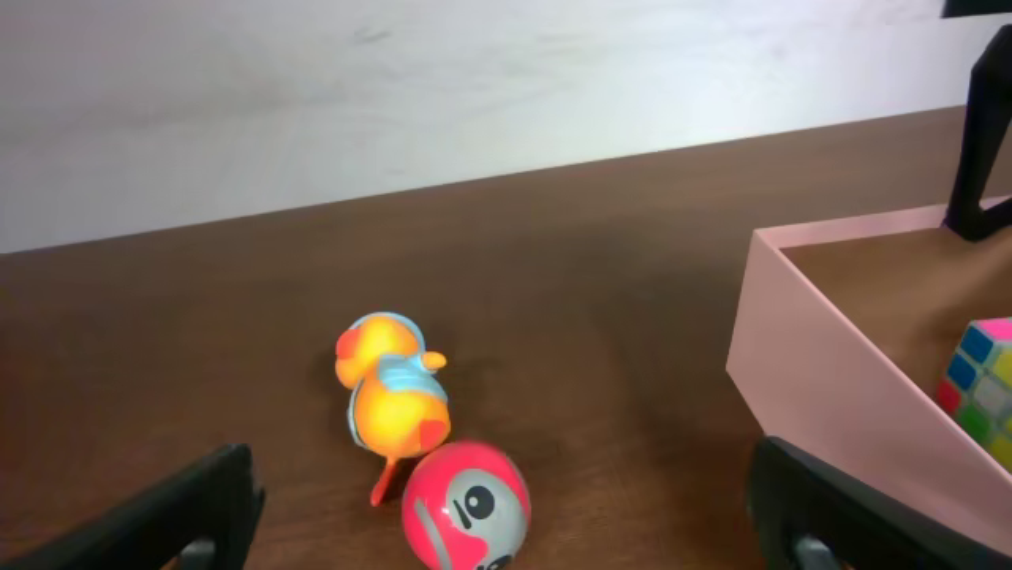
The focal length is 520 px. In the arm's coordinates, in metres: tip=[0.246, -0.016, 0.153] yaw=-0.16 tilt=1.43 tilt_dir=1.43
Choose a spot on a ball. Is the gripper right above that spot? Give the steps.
Ball: pixel (465, 505)
Going straight down, the gripper lands: below the picture
Offset right in the picture ≈ -0.028 m
Offset up in the picture ≈ 0.065 m
Picture right, in the arm's axes = (cos(yaw), sin(yaw)) = (cos(-0.16), sin(-0.16)) = (0.987, -0.159)
Picture up, in the arm's axes = (-sin(yaw), cos(yaw)) = (0.159, 0.987)
Move = offset right * picture right + offset up * picture up = -0.028 * (0.987, -0.159) + 0.065 * (0.159, 0.987) = (-0.017, 0.069) m
Target = tip + move = (0.246, -0.016) + (-0.017, 0.069) = (0.229, 0.053) m
Distance to move = sqrt((-0.017)^2 + 0.069^2) = 0.071 m
Lined up (within 0.02 m)? 0.071 >= 0.02, so no
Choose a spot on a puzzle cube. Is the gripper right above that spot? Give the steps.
Puzzle cube: pixel (974, 388)
Going straight down, the gripper lands: below the picture
Offset right in the picture ≈ 0.205 m
Offset up in the picture ≈ 0.109 m
Picture right, in the arm's axes = (cos(yaw), sin(yaw)) = (cos(-0.16), sin(-0.16)) = (0.987, -0.159)
Picture up, in the arm's axes = (-sin(yaw), cos(yaw)) = (0.159, 0.987)
Move = offset right * picture right + offset up * picture up = 0.205 * (0.987, -0.159) + 0.109 * (0.159, 0.987) = (0.220, 0.075) m
Target = tip + move = (0.246, -0.016) + (0.220, 0.075) = (0.466, 0.059) m
Distance to move = sqrt(0.220^2 + 0.075^2) = 0.232 m
Lined up (within 0.02 m)? 0.232 >= 0.02, so no
